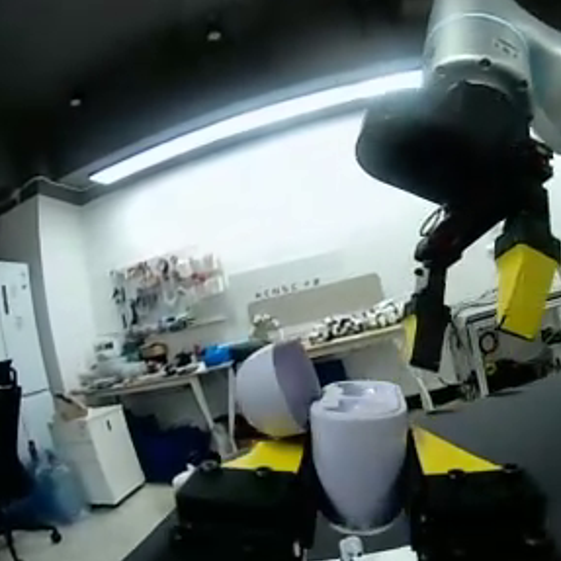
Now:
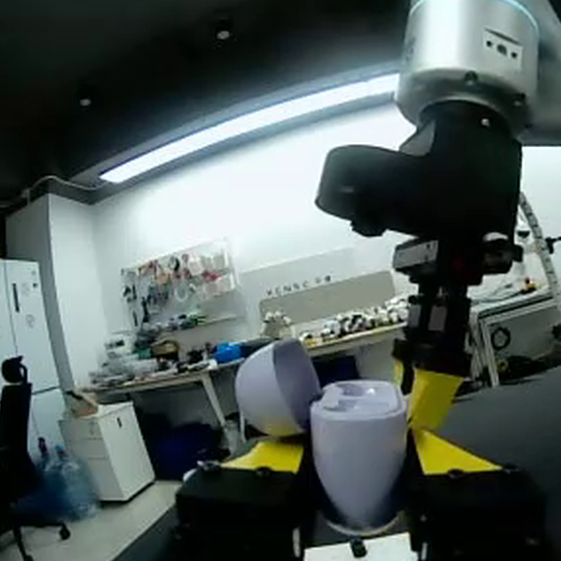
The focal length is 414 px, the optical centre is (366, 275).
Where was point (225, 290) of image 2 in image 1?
[214, 292]
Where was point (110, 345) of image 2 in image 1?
[99, 347]
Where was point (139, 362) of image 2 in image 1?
[128, 365]
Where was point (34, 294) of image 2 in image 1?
[23, 295]
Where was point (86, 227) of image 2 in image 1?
[76, 229]
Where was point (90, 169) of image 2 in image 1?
[80, 169]
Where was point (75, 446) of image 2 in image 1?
[64, 450]
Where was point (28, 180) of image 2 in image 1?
[18, 181]
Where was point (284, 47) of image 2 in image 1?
[274, 49]
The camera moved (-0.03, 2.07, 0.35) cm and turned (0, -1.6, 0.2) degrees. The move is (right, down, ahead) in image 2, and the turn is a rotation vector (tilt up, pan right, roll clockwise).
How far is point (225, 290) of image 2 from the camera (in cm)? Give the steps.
Match in image 1: (214, 292)
Lens distortion: too large to triangulate
Depth ≈ 323.4 cm
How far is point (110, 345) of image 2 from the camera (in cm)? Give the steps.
Match in image 1: (99, 347)
Lens distortion: too large to triangulate
Depth ≈ 312.5 cm
